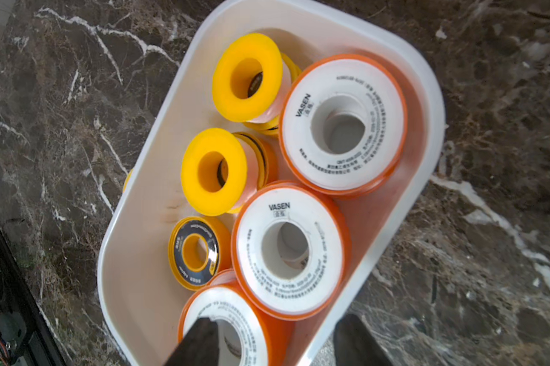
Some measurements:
Give your best guess for how wide the sealing tape is. Answer in a sentence. -> Measured across, the sealing tape comes to 0.069 m.
